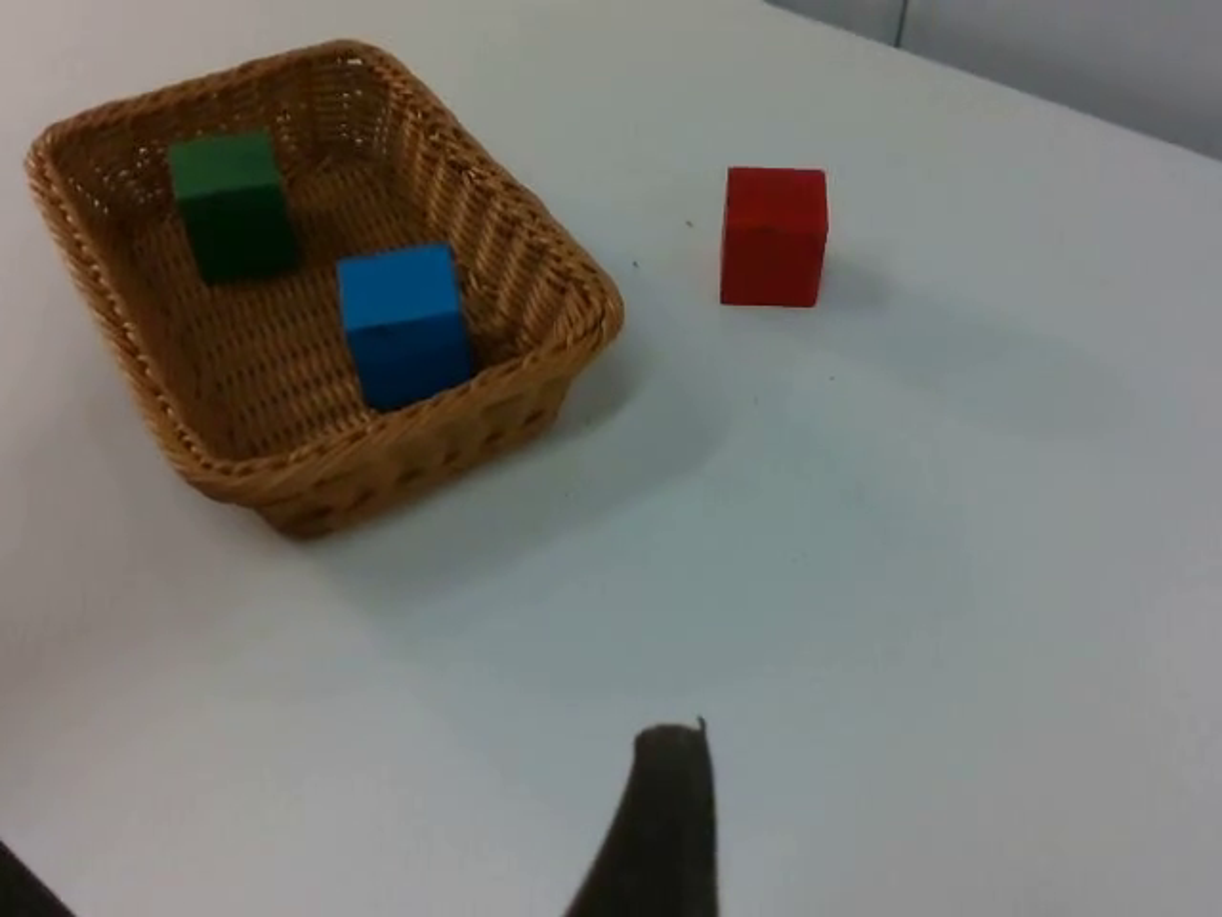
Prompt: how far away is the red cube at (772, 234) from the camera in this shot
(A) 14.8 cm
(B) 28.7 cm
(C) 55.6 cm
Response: C

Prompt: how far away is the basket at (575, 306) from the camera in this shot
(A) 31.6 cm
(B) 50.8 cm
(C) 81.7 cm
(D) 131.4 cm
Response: B

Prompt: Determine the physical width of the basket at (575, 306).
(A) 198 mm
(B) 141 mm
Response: A

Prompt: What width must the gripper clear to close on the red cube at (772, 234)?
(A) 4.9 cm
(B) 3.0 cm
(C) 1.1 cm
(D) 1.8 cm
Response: A

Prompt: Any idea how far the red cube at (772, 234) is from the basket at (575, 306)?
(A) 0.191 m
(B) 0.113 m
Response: B

